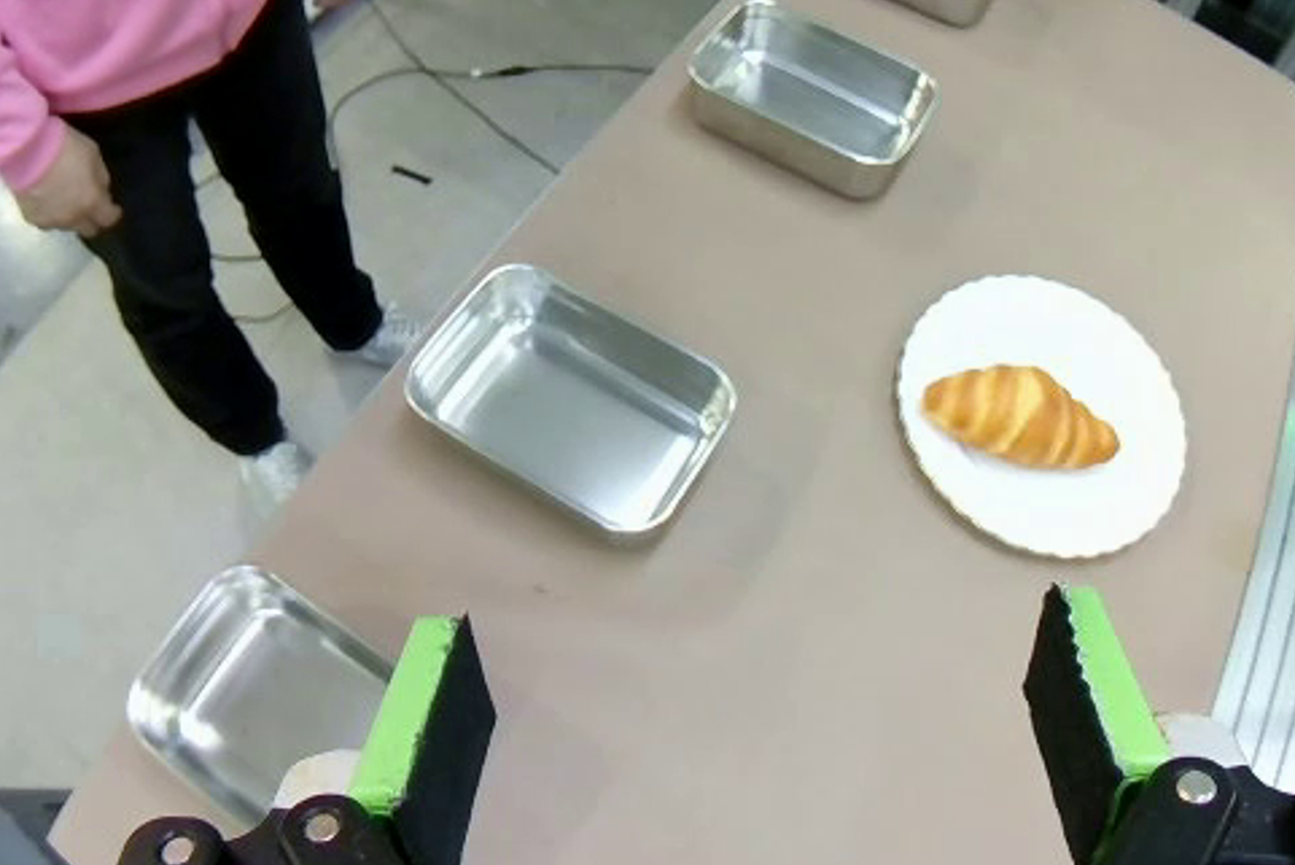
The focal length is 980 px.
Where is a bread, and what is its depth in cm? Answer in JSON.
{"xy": [1019, 413], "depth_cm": 62.3}
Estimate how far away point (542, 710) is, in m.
0.542
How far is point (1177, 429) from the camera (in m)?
0.662
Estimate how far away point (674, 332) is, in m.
0.680
